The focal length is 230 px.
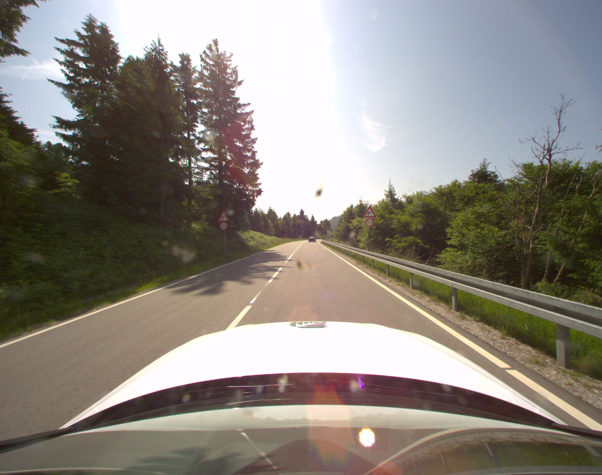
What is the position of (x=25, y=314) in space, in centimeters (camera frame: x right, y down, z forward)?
(-720, 198, 579)

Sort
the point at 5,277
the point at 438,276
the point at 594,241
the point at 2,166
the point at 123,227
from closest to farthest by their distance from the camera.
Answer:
the point at 438,276 → the point at 5,277 → the point at 594,241 → the point at 2,166 → the point at 123,227

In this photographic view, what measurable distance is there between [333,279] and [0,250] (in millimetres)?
11199

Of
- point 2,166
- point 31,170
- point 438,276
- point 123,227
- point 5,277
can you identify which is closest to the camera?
point 438,276

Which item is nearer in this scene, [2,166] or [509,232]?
[2,166]

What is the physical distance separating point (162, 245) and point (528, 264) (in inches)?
769

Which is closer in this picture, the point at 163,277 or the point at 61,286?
the point at 61,286

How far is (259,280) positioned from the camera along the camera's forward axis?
787cm

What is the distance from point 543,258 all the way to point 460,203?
725 cm

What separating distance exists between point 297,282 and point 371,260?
19.2ft

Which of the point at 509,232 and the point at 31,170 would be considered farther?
the point at 509,232

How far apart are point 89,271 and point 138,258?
3410 mm

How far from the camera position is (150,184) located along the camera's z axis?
1553 centimetres

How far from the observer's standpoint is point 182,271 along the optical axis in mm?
10515

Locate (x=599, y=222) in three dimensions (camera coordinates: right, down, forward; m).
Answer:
(11.05, -0.52, 8.47)

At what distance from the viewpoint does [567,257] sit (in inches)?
336

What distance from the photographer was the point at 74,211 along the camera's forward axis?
12.3m

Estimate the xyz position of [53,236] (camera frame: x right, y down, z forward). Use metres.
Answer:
(-11.16, 0.01, 10.00)

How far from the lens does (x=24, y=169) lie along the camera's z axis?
9.96 metres

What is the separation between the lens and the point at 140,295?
21.6 feet

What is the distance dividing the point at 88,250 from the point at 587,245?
19891mm

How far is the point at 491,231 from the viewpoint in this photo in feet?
44.6

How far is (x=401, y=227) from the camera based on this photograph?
22.5 meters
